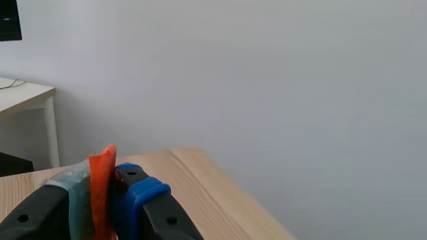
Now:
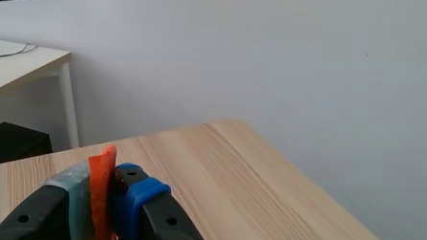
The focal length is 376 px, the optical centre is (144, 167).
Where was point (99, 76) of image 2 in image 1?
[80, 109]
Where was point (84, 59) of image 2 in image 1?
[67, 94]
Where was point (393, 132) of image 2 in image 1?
[331, 161]
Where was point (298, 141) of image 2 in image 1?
[254, 169]
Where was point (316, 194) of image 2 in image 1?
[254, 208]
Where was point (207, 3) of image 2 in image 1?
[173, 48]
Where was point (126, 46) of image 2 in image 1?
[104, 83]
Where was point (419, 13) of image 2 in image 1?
[342, 62]
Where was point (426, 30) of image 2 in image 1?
[348, 76]
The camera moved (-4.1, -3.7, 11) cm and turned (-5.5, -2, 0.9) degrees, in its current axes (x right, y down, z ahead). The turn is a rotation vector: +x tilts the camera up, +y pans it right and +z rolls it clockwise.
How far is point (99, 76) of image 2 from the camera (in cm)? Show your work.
In image 1: (80, 109)
Lens distortion: small
Corrected for the turn = (80, 109) rotated by (5.5, 2, -0.9) degrees = (91, 73)
Parallax in x = 91 - 99 = -8 px, too small to triangulate
Depth ~ 116.7 cm
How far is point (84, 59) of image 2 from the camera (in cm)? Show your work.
In image 1: (67, 94)
Lens distortion: small
Corrected for the turn = (67, 94) rotated by (5.5, 2, -0.9) degrees = (78, 57)
Parallax in x = 78 - 84 = -6 px, too small to triangulate
Depth ~ 116.2 cm
